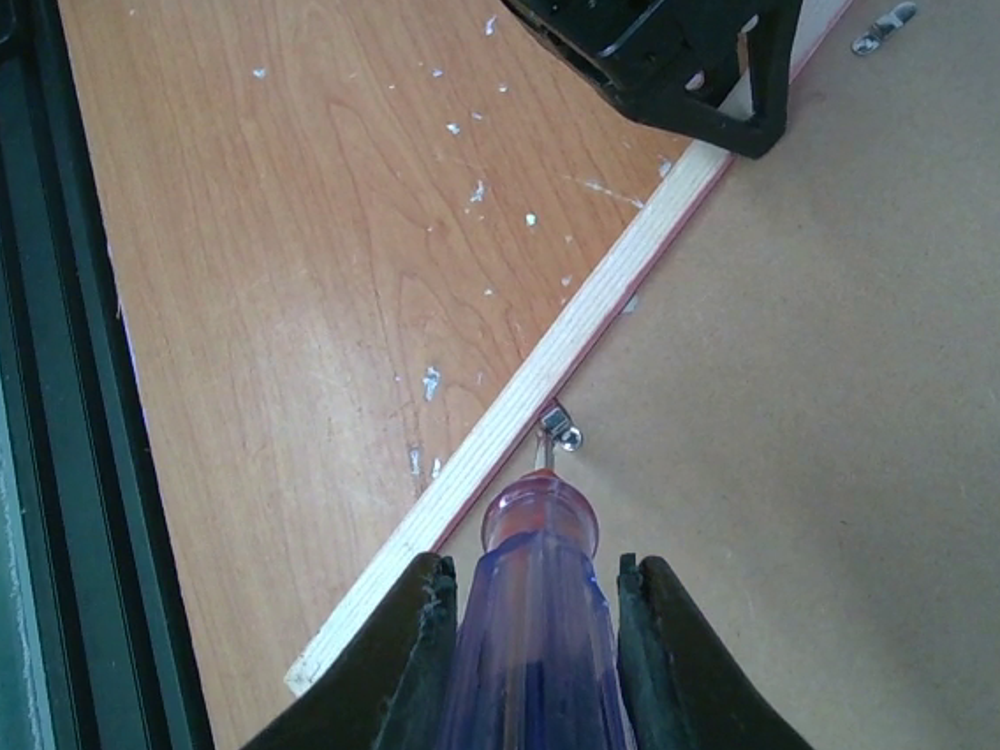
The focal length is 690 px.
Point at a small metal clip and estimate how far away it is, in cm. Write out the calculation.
Position in the image: (900, 16)
Endpoints: (854, 54), (913, 3)
Size in the image = √((913 − 854)² + (54 − 3)²) = 78 px
Actual size ≈ 2.9 cm
Distance from the camera = focal length × actual size ÷ size in the image = 690 × 2.9 ÷ 78 = 25.7 cm
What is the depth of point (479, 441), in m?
0.256
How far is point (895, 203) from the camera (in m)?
0.238
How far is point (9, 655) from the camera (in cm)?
27.7
